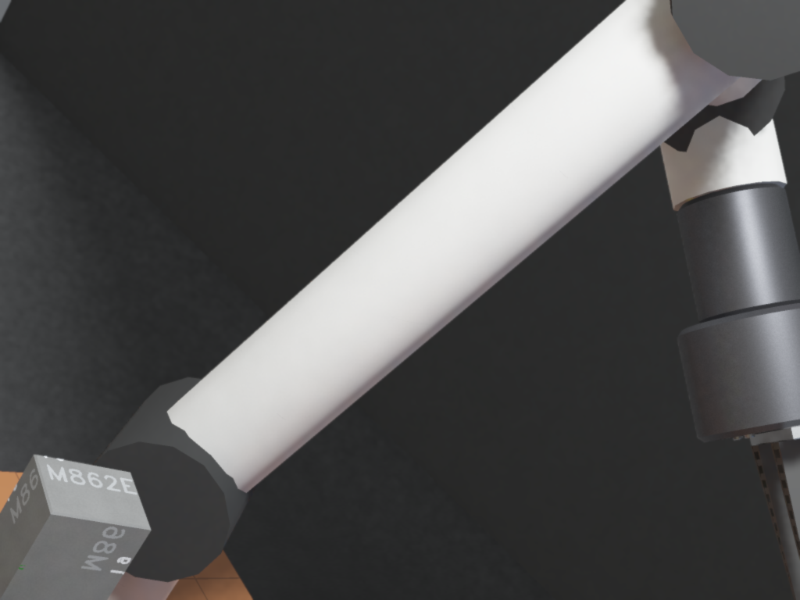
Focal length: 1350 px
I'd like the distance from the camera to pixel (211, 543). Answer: 0.65 meters
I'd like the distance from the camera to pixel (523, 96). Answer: 0.59 meters
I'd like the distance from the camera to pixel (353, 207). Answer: 3.32 meters
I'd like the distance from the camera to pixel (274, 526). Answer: 2.68 meters
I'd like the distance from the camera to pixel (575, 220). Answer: 3.01 meters
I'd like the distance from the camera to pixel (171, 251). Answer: 3.47 meters
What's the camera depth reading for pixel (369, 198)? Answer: 3.29 meters
